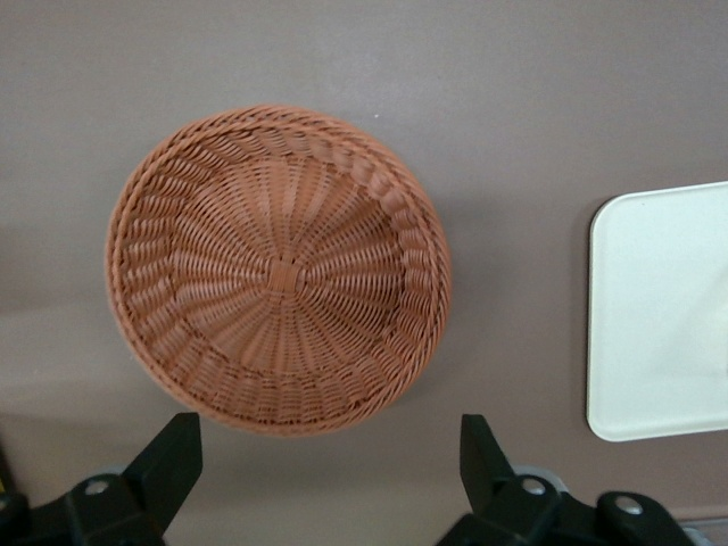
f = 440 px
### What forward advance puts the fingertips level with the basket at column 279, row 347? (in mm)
Approx. 268 mm

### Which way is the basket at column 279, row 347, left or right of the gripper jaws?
Left

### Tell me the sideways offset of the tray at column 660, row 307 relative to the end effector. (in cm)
30.6 cm to the right

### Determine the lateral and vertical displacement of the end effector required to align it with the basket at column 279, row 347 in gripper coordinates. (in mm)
73 mm to the left / 61 mm down

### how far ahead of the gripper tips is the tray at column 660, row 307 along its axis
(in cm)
Approx. 27.2 cm

